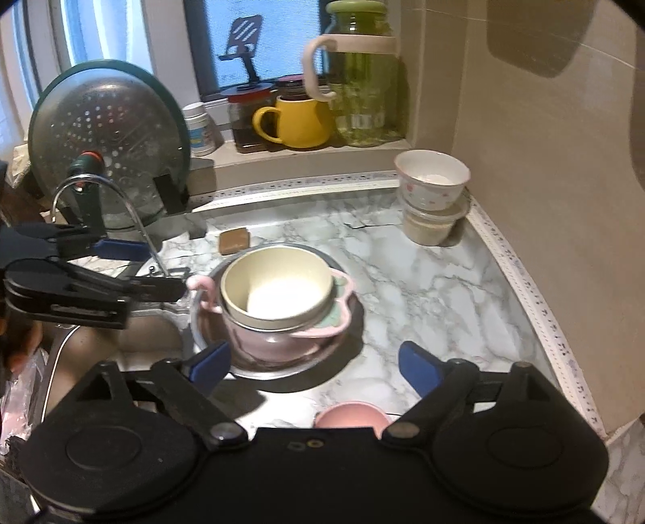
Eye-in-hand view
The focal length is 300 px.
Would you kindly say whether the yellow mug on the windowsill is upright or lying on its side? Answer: The yellow mug is upright.
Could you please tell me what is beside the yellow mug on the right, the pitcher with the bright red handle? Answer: The pitcher there has a pale, whitish handle rather than a bright red one.
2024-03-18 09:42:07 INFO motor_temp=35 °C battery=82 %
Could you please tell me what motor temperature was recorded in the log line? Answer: The recorded motor temperature was 35 °C.
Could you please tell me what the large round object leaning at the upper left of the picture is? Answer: A glass pot lid
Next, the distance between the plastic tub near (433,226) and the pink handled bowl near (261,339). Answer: 12.2 inches
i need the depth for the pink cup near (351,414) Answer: 9.5 inches
